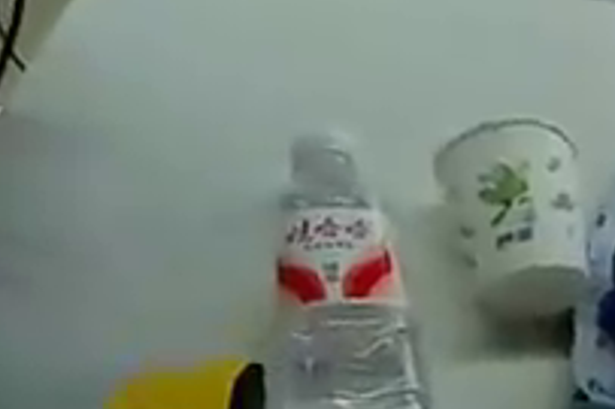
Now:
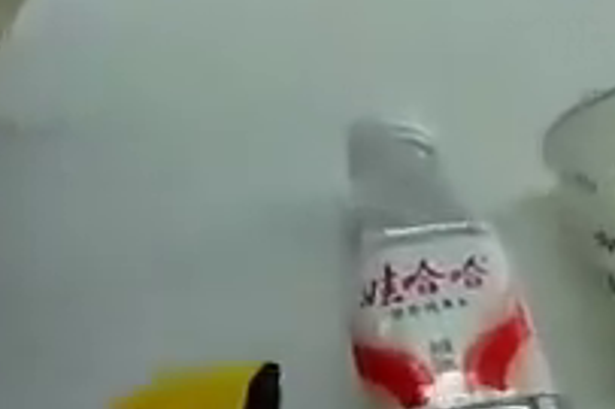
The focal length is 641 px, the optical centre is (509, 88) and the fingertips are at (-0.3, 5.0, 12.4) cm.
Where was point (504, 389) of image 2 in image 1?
[370, 297]
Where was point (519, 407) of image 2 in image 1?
[382, 320]
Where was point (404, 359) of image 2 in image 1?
[306, 272]
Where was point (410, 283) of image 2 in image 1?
[318, 230]
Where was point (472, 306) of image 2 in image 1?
[356, 248]
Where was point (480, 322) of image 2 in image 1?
[359, 257]
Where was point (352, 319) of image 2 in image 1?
[279, 255]
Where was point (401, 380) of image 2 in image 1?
[301, 284]
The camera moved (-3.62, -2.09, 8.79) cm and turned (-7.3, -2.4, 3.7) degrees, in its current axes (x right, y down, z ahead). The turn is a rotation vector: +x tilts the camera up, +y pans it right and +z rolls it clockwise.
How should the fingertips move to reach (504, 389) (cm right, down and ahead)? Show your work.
Match in image 1: (370, 297)
Lens distortion: noticeable, but triangulation still works here
Without the rotation = (370, 297) rotated by (7.3, 2.4, -3.7) degrees = (413, 216)
Shift in y = 216 - 389 = -173 px
Pixels from centre = 216 - 88 = 128 px
Depth = (focal length * move down - pixels from centre * move ahead) / shift = (641 * (-2.09) - 128 * 8.79) / (-173) = (-1339.69 - 1125.12) / (-173) = -2464.81 / (-173) = 14.2 cm
Right of the camera ≈ -0.1 cm
Down from the camera ≈ 7.2 cm
Offset = (right, down, depth) - fingertips = (-0.1, 7.2, 14.2) - (-0.3, 5.0, 12.4) = (0.2, 2.2, 1.8) cm
Would closing now pinch that exact spot? no
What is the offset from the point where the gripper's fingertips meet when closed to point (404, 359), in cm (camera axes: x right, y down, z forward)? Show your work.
Match in image 1: (306, 272)
Lens distortion: noticeable, but triangulation still works here
Without the rotation = (306, 272) rotated by (7.3, 2.4, -3.7) degrees = (350, 196)
Shift in y = 196 - 359 = -163 px
Pixels from centre = 196 - 88 = 108 px
Depth = (focal length * move down - pixels from centre * move ahead) / shift = (641 * (-2.09) - 108 * 8.79) / (-163) = (-1339.69 - 949.32) / (-163) = -2289.01 / (-163) = 14.0 cm
Right of the camera ≈ -2.5 cm
Down from the camera ≈ 6.4 cm
Offset = (right, down, depth) - fingertips = (-2.5, 6.4, 14.0) - (-0.3, 5.0, 12.4) = (-2.2, 1.4, 1.6) cm
Would closing now pinch that exact spot? no
